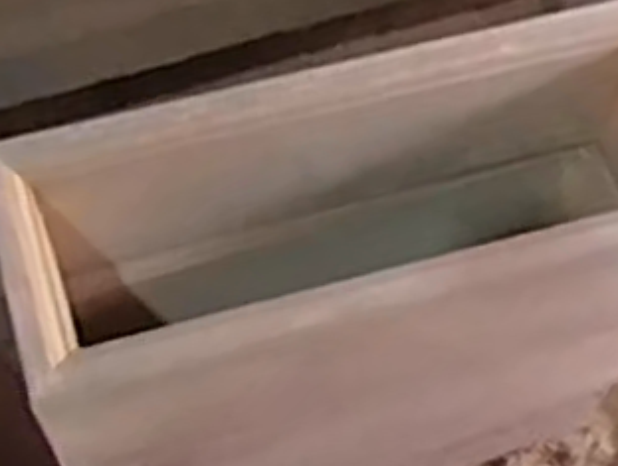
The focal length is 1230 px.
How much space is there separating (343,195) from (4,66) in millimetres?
283

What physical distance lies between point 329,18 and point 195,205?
0.32 meters

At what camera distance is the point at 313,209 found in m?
0.78

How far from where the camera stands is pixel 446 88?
2.275 feet

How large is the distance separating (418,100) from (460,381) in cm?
16.7

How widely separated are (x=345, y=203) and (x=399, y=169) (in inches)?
1.63

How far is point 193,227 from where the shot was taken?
2.428ft

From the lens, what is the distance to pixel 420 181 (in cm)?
78.7

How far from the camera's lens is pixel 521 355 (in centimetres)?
71.8

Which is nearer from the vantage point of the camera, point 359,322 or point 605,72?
point 359,322

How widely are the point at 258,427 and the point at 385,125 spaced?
0.19 metres

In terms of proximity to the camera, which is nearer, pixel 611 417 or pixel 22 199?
pixel 22 199

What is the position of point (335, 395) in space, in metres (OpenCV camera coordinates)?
(0.015, 0.089, 0.669)

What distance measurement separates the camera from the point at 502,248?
613mm

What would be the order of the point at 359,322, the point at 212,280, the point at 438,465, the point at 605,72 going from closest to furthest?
the point at 359,322, the point at 605,72, the point at 212,280, the point at 438,465

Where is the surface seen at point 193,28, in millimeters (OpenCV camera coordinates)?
(-89, -156, 952)

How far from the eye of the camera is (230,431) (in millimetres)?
671

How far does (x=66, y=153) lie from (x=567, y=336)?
303 millimetres

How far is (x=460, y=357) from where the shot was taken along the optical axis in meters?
0.69

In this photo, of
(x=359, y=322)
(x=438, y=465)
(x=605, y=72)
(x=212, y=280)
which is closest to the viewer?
(x=359, y=322)

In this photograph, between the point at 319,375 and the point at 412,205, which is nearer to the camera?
the point at 319,375

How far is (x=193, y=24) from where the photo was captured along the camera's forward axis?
0.95 meters

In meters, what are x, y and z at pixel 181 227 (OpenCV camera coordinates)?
(-0.076, -0.003, 0.734)
